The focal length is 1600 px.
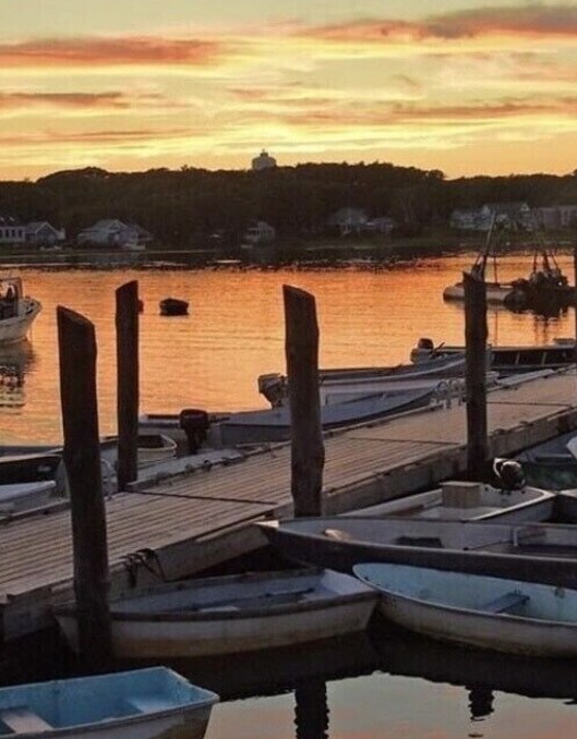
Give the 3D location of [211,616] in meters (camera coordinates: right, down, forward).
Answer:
(-0.93, 2.95, 19.73)

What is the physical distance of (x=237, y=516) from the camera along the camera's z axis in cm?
2392

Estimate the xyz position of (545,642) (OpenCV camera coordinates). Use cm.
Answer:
(312, 329, 1996)

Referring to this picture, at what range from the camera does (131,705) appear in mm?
16650

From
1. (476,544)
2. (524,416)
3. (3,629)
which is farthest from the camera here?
(524,416)

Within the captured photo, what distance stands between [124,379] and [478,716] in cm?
1195

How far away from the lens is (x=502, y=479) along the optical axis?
2782 cm

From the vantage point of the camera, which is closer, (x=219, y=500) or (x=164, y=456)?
(x=219, y=500)

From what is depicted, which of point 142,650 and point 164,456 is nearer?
point 142,650

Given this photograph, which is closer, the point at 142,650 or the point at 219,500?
the point at 142,650

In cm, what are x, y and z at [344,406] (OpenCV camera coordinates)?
(133, 86, 3882)

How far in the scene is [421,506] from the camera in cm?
2590

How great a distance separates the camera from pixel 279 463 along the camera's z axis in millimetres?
28539

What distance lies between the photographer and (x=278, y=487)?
2621cm

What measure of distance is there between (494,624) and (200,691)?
490 cm

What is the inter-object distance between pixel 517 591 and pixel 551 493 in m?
6.24

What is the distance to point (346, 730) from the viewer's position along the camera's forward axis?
721 inches

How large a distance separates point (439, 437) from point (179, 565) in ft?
35.2

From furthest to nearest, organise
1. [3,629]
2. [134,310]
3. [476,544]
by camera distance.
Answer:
[134,310]
[476,544]
[3,629]

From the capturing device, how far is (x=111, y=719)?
15.8 meters

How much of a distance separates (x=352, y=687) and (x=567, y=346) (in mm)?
31689

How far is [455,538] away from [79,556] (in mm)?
6781

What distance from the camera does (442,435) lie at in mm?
31815
